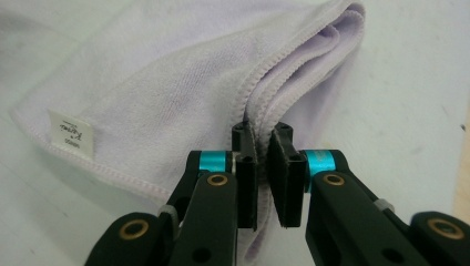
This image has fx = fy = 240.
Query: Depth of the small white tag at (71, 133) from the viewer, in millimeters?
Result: 162
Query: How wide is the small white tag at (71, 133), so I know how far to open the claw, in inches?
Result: 0.8
